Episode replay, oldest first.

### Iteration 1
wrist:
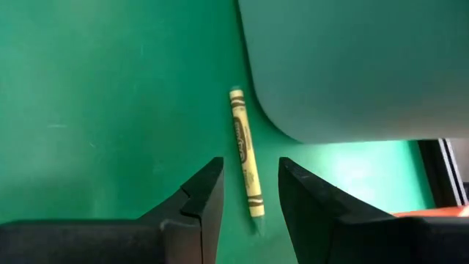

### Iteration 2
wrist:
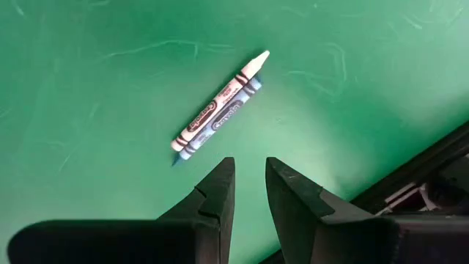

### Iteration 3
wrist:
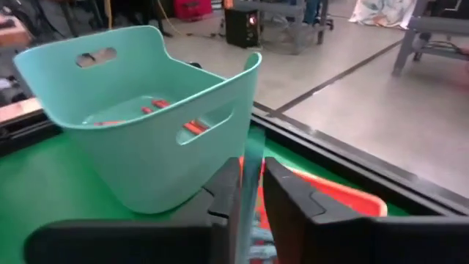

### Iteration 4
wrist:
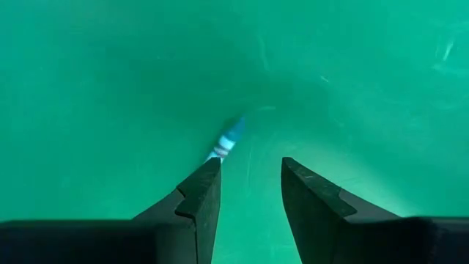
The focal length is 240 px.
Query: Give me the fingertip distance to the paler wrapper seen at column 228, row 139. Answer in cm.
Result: About 3 cm.
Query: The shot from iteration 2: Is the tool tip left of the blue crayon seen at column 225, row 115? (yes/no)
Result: No.
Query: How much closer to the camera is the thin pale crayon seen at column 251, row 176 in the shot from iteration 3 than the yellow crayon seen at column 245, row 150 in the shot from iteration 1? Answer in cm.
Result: 4 cm.
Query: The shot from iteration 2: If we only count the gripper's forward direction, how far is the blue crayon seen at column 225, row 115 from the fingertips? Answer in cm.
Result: About 6 cm.
